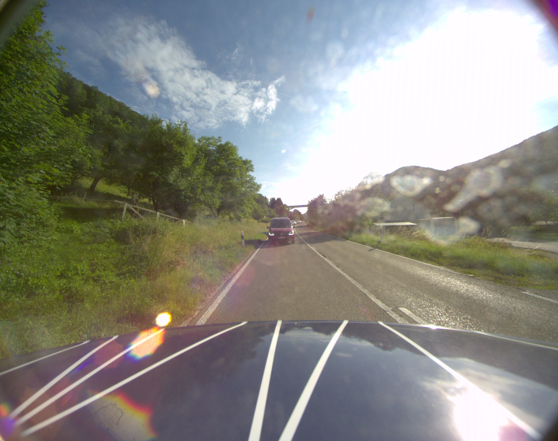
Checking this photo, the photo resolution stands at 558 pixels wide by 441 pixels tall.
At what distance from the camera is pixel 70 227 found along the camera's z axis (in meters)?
8.17

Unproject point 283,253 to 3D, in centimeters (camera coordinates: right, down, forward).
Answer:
(15, 154, 971)

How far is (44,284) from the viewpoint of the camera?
14.2 ft

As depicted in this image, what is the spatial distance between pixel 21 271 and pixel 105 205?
44.0 ft

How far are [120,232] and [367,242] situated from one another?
41.0 feet

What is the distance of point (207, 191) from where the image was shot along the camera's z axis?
15.1 meters

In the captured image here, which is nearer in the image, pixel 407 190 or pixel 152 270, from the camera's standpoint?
pixel 152 270

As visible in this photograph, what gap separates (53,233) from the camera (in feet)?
20.1

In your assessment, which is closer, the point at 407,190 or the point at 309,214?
the point at 407,190

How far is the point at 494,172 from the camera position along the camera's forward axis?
32.2m

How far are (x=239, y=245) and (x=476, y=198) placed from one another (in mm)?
40802

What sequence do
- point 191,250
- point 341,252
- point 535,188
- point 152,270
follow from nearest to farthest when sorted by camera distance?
point 152,270 < point 191,250 < point 341,252 < point 535,188

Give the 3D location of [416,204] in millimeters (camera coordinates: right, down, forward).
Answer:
(24799, -3342, 35592)

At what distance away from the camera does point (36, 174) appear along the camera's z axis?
390cm

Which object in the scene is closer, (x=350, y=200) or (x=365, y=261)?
(x=365, y=261)

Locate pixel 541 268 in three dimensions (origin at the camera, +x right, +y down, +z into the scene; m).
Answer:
(7.46, 1.31, 5.60)

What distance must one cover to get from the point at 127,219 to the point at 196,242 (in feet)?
13.7

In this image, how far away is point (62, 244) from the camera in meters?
6.77

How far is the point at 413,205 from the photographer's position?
1421 inches

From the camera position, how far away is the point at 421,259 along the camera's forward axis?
7.17 meters

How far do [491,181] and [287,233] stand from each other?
4002cm

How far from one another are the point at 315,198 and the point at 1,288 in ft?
178

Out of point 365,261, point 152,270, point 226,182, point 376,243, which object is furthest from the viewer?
point 226,182
